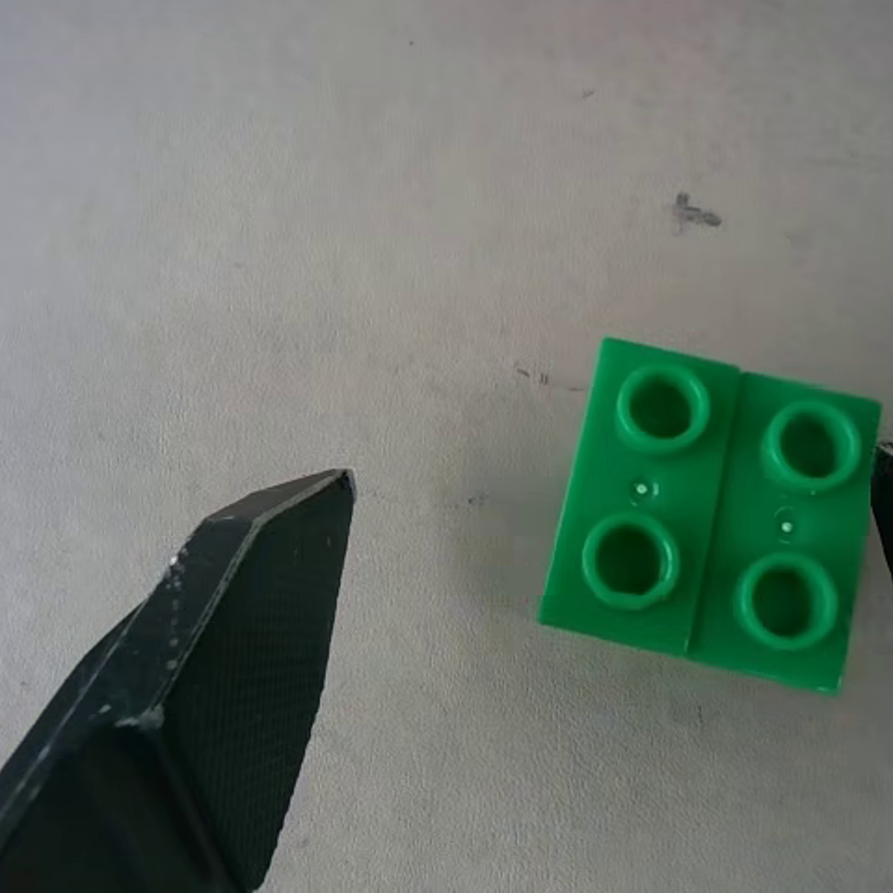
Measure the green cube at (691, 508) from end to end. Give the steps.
True size ≈ 3.4 cm
Endpoints: (569, 480), (861, 548)
Size in pixels = √((861 - 569)² + (548 - 480)²) = 300 px
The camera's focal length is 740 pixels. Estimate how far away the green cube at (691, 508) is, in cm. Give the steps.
Depth = focal length · true size / size in pixels = 740 · 3.4 / 300 = 8.4 cm
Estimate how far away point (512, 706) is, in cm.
9.9
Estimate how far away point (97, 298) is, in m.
0.116
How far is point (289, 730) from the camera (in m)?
0.081
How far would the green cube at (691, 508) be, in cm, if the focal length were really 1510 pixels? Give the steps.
Depth = focal length · true size / size in pixels = 1510 · 3.4 / 300 = 17.1 cm
